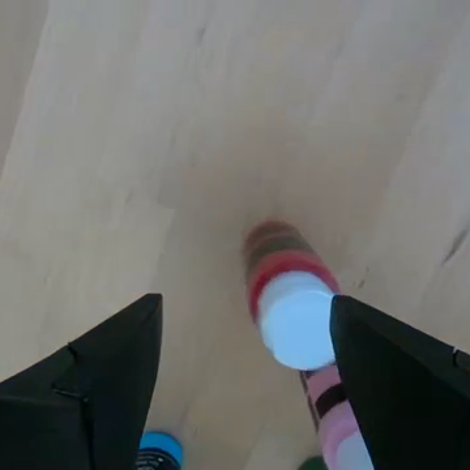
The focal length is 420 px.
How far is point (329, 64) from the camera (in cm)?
20.5
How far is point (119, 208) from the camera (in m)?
0.23
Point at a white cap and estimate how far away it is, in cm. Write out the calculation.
Location: (297, 295)
Edge pixels: (295, 272), (295, 368)
Apparent size = 368 − 272 = 96 px
Actual size ≈ 3.1 cm
Depth = focal length × actual size ÷ apparent size = 420 × 3.1 ÷ 96 = 13.6 cm
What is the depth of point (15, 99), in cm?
21.5
